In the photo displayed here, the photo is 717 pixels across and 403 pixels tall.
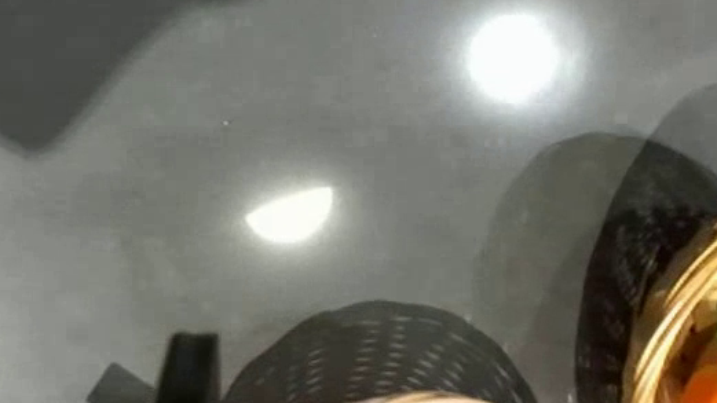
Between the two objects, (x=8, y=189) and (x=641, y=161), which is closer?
(x=8, y=189)

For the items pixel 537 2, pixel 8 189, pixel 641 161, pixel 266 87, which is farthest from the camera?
pixel 641 161

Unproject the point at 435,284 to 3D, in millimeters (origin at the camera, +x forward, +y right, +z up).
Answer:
(394, 30, -32)

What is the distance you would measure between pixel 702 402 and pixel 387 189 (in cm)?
14.2

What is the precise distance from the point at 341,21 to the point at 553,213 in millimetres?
122

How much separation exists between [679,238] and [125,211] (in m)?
0.24

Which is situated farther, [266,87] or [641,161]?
[641,161]

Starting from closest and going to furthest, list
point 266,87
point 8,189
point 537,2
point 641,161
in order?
point 8,189, point 266,87, point 537,2, point 641,161

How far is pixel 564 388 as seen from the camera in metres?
0.43

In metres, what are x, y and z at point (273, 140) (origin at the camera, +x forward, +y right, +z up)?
(0.354, -0.030, 0.021)

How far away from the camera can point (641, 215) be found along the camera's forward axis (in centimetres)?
43.3

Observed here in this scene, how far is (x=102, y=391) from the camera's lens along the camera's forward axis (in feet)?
1.13

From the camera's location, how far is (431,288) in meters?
0.39

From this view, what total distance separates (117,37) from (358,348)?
0.15m

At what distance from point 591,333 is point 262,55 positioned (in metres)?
0.19

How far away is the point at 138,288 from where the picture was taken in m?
0.34

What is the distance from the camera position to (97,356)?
340 mm

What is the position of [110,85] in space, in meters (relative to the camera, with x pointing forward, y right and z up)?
(0.327, -0.081, 0.037)

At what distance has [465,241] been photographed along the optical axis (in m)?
0.40

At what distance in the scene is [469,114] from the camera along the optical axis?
387 millimetres

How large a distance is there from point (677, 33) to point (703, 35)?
0.01m

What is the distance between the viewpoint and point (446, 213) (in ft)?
1.28
